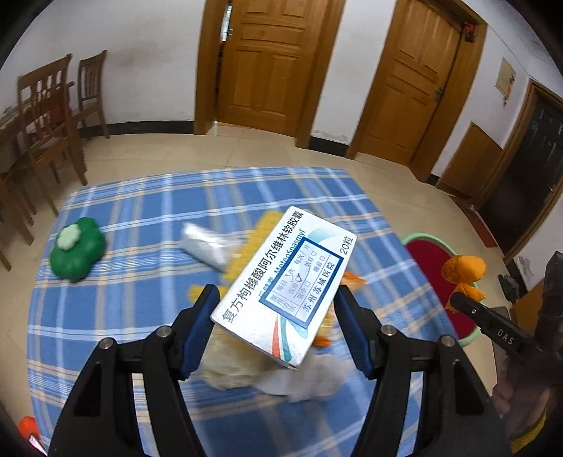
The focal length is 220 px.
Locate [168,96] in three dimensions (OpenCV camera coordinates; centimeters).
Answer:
(-91.6, -112.8, 135.5)

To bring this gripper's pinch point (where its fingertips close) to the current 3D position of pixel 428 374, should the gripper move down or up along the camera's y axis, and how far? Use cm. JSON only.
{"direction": "down", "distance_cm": 1.9}

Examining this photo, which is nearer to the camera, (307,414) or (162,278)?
(307,414)

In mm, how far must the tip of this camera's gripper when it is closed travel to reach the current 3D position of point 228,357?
64

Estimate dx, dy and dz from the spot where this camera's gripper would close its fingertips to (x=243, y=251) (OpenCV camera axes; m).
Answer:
(-0.030, -0.018, 0.056)

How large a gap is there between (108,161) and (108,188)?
148.4 cm

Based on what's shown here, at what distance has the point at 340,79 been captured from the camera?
49.68 inches

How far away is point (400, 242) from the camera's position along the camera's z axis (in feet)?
1.025

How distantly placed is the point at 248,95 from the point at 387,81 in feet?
4.113

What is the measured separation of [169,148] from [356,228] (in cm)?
161.1

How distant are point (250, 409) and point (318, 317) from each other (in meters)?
0.126

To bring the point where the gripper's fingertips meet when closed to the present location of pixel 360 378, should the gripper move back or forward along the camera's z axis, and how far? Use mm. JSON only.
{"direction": "forward", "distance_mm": 37}

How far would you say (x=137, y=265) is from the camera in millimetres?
211

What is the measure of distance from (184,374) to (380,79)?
1.894 metres

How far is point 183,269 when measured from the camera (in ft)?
0.725

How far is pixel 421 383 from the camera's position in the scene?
0.526 ft

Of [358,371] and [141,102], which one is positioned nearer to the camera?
[358,371]

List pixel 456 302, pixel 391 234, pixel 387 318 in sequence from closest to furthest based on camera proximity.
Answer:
pixel 456 302
pixel 387 318
pixel 391 234

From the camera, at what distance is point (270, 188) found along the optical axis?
0.342 metres

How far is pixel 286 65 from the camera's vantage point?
1.388 m

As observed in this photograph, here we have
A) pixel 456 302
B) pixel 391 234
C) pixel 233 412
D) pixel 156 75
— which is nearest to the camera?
pixel 233 412

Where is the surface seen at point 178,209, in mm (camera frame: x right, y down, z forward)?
(-140, -33, 280)

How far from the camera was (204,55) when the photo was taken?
3.724 feet

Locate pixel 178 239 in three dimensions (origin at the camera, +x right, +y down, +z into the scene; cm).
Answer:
(-12.3, 0.9, 24.6)

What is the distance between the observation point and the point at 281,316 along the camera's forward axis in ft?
0.320

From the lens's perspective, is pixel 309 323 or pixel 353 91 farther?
pixel 353 91

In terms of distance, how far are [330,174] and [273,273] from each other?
348 millimetres
